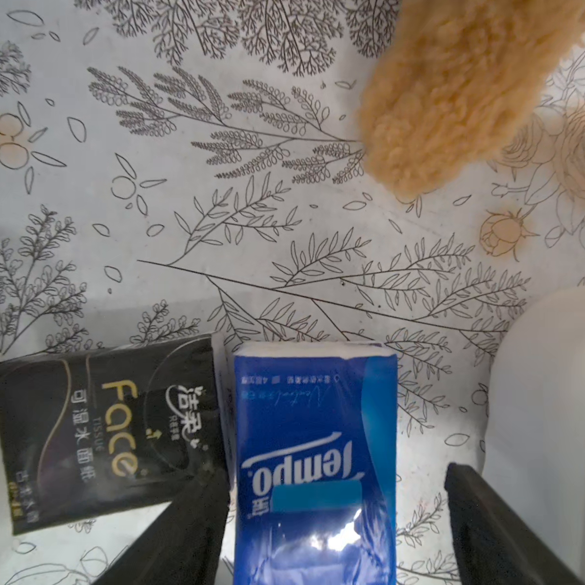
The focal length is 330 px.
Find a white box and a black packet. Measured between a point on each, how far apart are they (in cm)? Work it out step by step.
White box: pixel (565, 354), depth ≈ 9.1 cm
Black packet: pixel (105, 436), depth ≈ 9.6 cm
Offset across the image ≈ 13.2 cm
Depth offset = 9.6 - 9.1 = 0.5 cm
Distance = sqrt(offset across the image^2 + depth offset^2) = sqrt(13.2^2 + 0.5^2) = 13.2 cm
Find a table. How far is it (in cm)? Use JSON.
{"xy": [262, 228], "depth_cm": 12.7}
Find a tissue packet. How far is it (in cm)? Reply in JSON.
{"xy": [313, 445], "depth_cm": 9.9}
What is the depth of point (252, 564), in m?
0.099
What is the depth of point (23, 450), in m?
0.094
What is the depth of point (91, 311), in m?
0.119
